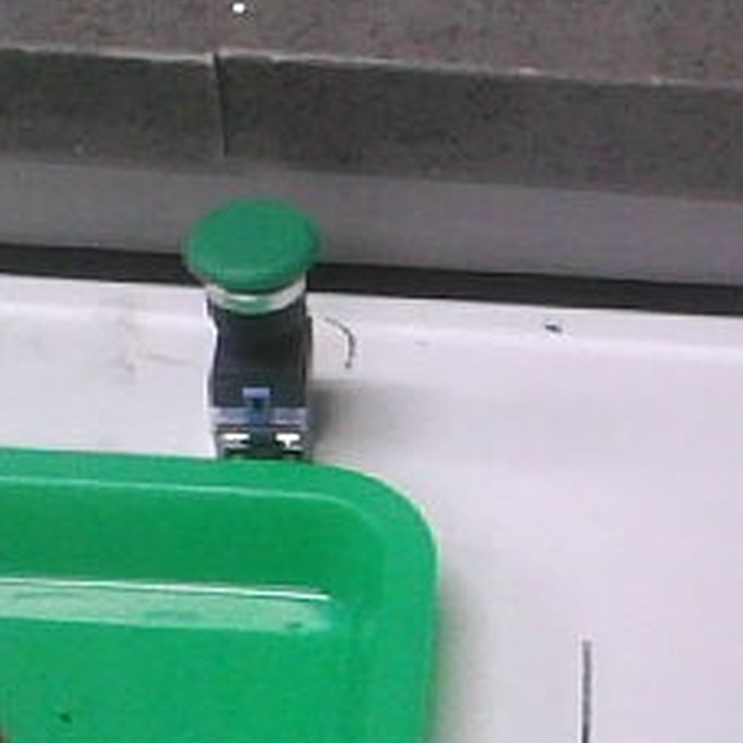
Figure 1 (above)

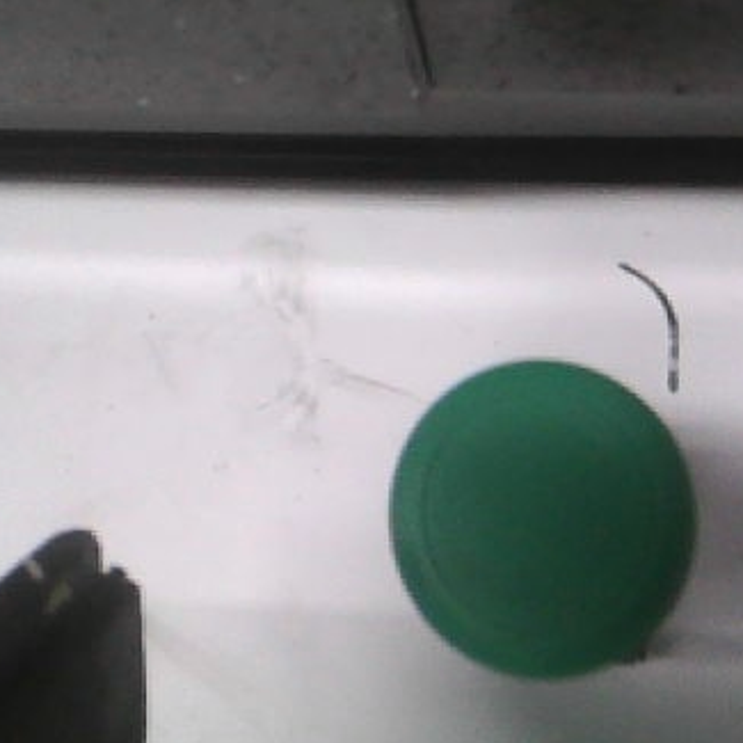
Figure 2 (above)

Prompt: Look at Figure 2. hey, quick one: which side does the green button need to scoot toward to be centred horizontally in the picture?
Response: left

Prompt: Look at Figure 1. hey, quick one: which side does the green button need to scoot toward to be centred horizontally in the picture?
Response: right

